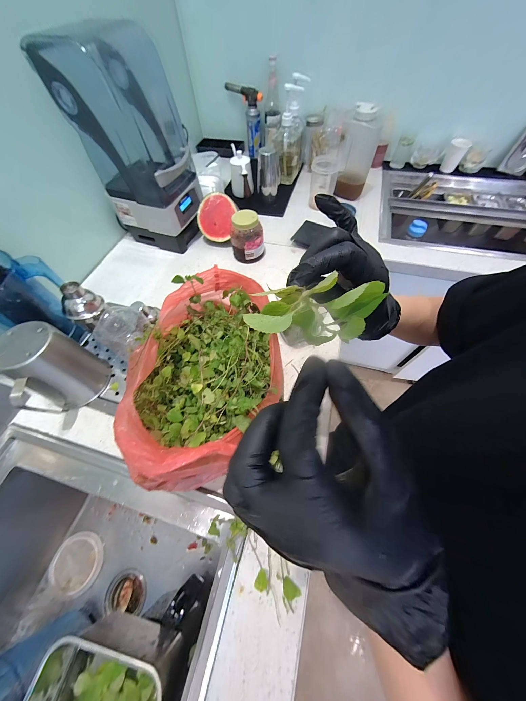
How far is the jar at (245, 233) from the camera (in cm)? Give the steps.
Edge pixels: (244, 209), (249, 263)
True span: about 17.9 cm
Span in the image = sqrt((249 - 244)^2 + (263 - 209)^2) = 54 px
Focal length: about 220 px
Distance from the camera = focal length * true span / span in the image = 220 * 17.9 / 54 = 72.9 cm
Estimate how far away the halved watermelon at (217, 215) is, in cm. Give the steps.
Edge pixels: (217, 192), (217, 243)
True span: about 17.7 cm
Span in the image = 243 - 192 = 51 px
Distance from the camera = focal length * true span / span in the image = 220 * 17.7 / 51 = 76.4 cm
